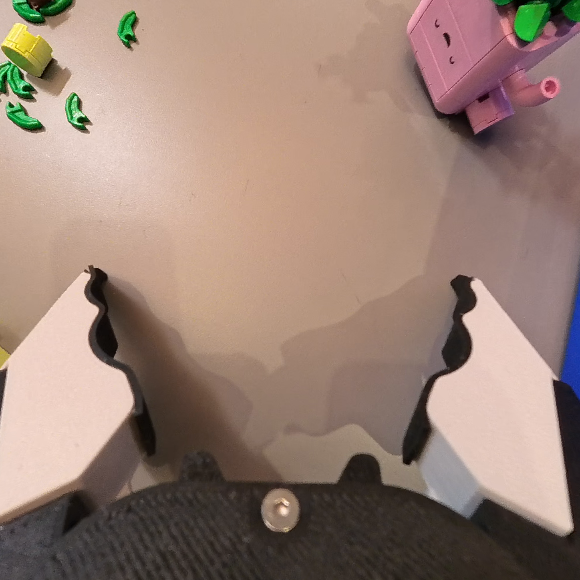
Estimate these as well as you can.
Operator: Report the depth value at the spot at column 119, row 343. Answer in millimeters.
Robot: Around 135 mm.
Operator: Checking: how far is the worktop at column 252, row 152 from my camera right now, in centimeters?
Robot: Around 15.1 cm.
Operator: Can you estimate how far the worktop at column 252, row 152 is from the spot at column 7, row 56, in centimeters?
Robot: roughly 12.1 cm
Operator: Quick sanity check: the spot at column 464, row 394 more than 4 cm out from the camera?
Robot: Yep
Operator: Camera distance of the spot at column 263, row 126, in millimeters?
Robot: Its depth is about 153 mm.
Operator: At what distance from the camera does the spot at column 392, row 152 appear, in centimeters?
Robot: 15.3 cm or so.
